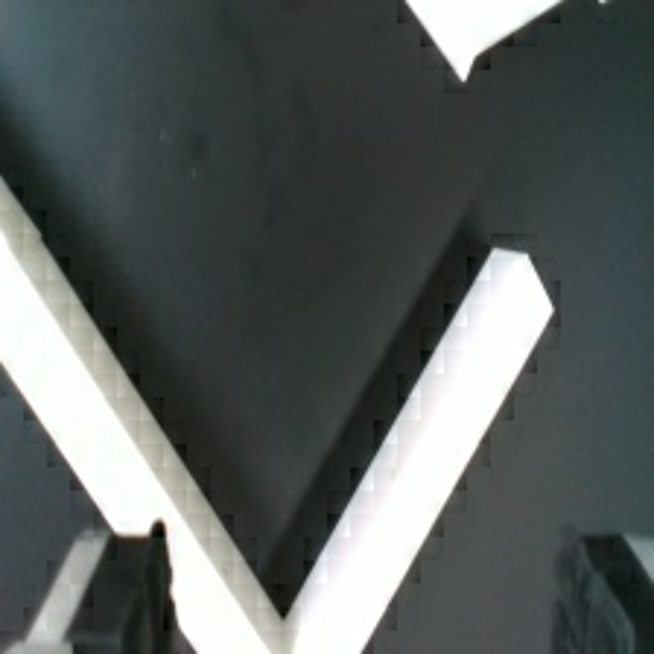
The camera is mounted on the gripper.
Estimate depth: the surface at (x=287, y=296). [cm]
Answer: 22.1 cm.
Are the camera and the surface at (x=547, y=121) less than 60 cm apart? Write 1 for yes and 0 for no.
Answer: 1
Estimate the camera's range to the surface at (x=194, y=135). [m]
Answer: 0.210 m.
